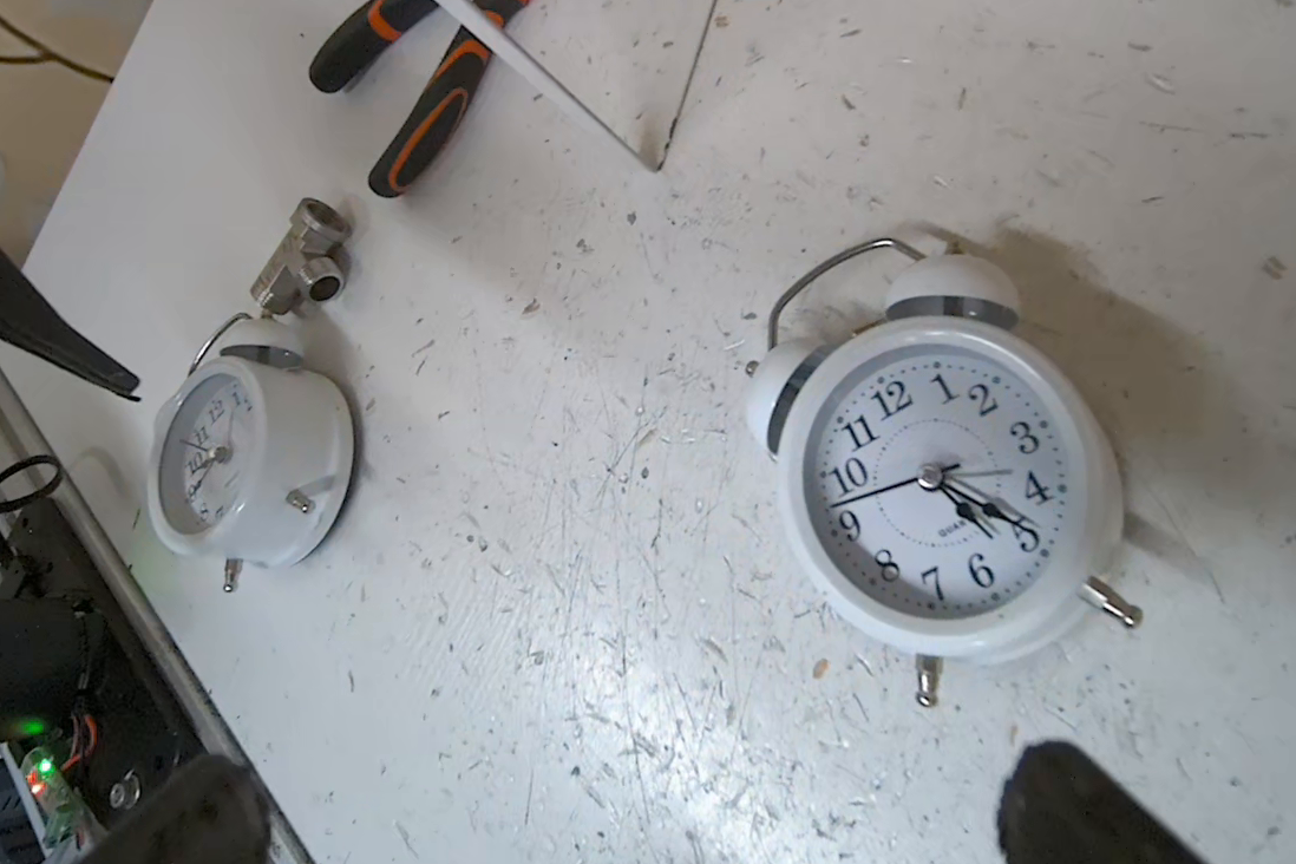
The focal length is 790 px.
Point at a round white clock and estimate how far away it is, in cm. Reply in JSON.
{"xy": [925, 429], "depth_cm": 21.0}
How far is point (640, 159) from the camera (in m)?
0.31
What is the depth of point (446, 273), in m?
0.35
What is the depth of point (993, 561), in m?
0.20
